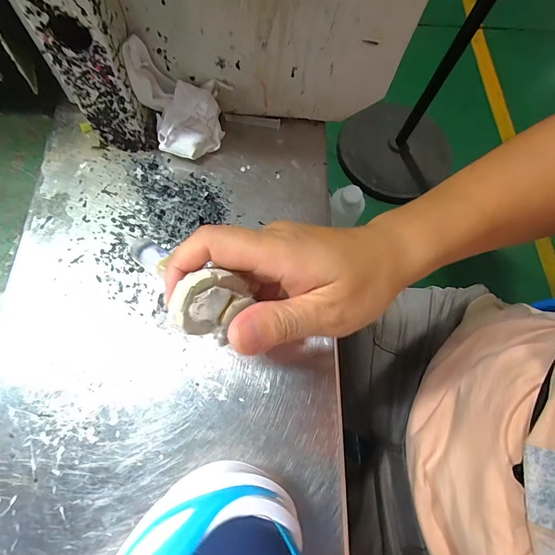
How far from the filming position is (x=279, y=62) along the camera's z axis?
9.95 inches

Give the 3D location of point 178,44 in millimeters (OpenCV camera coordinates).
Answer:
(-70, -166, 240)

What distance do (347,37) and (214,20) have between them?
0.092m

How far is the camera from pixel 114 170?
27.5 cm

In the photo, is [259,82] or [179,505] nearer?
[179,505]

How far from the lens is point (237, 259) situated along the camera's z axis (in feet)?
0.546

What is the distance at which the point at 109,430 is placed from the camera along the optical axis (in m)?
0.214

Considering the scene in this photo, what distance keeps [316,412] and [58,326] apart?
187 millimetres

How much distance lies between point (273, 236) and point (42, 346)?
7.10 inches

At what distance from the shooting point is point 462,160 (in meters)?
1.265

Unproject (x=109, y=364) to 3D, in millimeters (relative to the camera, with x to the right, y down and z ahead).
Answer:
(-114, 59, 228)

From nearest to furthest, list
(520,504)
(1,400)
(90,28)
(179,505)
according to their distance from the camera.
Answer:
1. (179,505)
2. (90,28)
3. (1,400)
4. (520,504)

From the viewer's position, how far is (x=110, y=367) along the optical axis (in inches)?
8.96

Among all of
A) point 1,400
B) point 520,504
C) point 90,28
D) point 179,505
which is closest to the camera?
point 179,505

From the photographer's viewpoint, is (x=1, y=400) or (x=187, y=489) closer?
(x=187, y=489)

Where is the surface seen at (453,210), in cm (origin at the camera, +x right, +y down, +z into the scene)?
(10.7, -4.1, 20.4)

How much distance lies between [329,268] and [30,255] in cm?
22.3

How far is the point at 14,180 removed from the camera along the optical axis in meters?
0.292

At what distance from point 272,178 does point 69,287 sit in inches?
6.97

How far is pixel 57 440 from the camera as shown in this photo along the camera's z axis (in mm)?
211

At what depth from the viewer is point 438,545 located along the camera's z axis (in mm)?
295

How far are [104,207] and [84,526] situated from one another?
0.699 ft

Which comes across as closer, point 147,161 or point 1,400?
point 1,400
